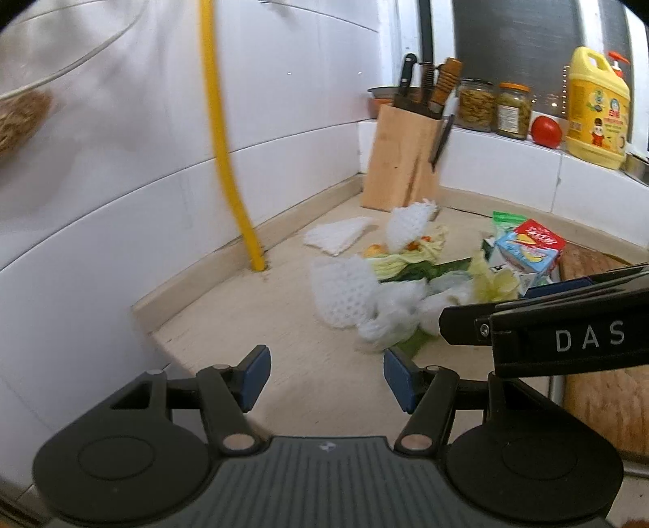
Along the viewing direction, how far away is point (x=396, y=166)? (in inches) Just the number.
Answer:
20.2
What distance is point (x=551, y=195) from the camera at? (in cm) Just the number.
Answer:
44.8
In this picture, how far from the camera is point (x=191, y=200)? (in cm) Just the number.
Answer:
35.2
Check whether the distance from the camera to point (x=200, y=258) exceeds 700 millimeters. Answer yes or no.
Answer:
no
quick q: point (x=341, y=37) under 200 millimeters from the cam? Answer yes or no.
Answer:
no
